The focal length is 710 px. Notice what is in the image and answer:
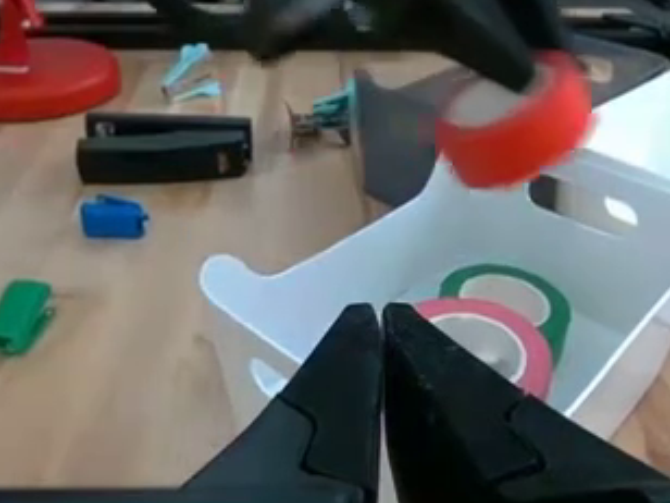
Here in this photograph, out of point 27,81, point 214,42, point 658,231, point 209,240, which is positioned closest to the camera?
point 658,231

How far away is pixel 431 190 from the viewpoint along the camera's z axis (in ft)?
1.150

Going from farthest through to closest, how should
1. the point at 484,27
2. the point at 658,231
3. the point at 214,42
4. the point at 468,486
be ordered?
the point at 214,42 → the point at 658,231 → the point at 484,27 → the point at 468,486

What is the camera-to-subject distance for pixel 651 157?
0.457 m

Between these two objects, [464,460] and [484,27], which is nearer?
[464,460]

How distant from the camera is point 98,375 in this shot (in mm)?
326

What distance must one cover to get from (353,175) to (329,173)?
0.68 inches

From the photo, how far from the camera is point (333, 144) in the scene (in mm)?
542

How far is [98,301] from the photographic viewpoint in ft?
1.224

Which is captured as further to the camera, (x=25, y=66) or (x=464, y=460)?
(x=25, y=66)

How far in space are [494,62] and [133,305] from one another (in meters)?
0.220

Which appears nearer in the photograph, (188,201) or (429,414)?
(429,414)

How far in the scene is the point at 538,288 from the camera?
347 millimetres

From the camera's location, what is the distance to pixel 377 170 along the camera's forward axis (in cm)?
46.3

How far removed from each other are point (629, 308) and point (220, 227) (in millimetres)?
237

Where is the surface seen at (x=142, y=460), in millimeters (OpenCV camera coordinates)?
(-78, 84, 288)

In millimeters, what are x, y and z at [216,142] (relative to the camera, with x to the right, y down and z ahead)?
(-80, -74, 478)

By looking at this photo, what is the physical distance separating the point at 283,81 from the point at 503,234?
34.1cm

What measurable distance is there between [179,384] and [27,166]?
0.261 metres

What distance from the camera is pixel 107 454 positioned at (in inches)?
11.39

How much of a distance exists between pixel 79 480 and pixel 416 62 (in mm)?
538

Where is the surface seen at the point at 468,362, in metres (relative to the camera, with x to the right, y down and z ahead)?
(0.016, 0.013, 0.085)

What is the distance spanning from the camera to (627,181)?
0.331m
